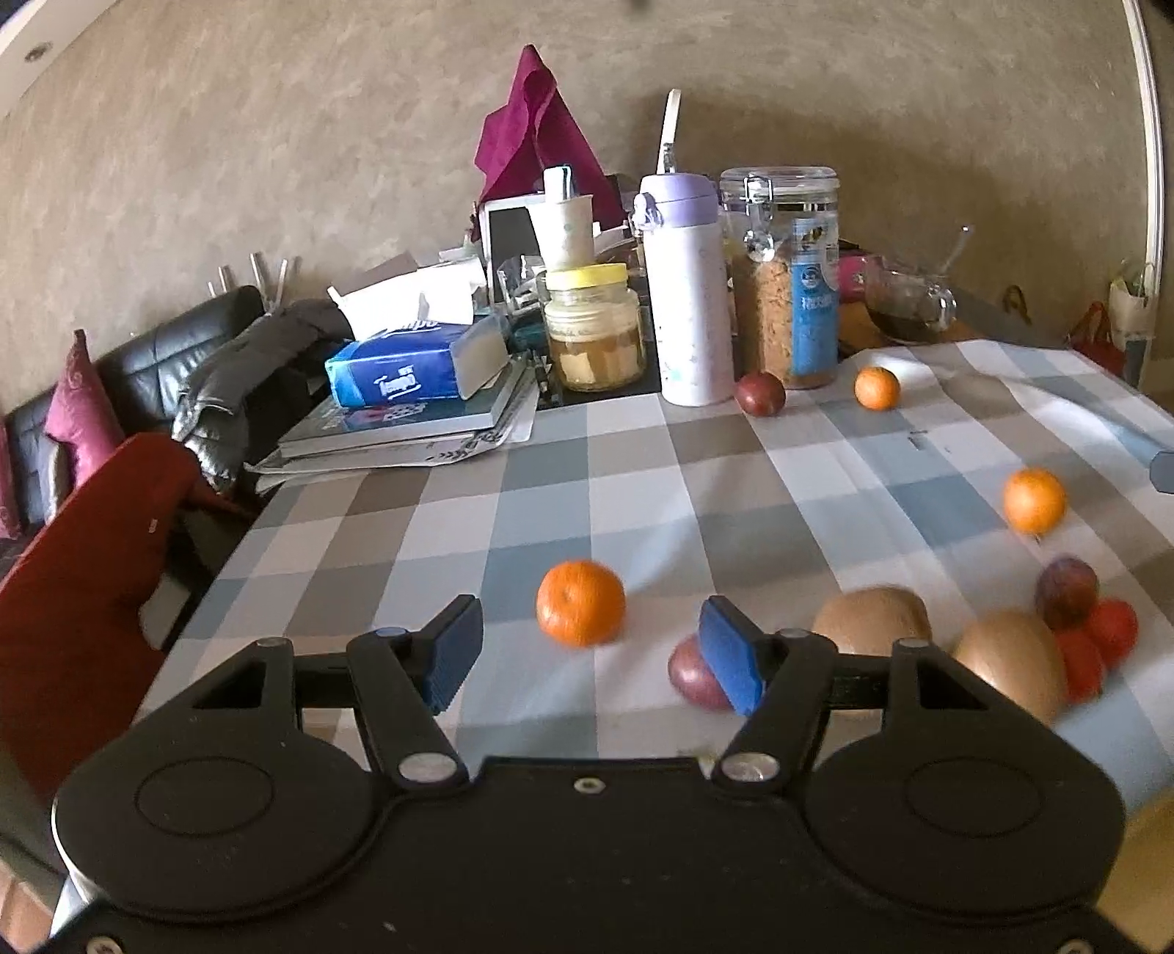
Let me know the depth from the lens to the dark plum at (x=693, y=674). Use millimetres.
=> Around 203 mm
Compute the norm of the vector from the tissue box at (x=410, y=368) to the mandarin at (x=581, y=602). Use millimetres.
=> Around 333 mm
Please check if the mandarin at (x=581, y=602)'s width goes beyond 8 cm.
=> No
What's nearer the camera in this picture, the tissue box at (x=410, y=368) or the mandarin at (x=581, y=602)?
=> The mandarin
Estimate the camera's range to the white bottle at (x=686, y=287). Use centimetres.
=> Around 40.1 cm
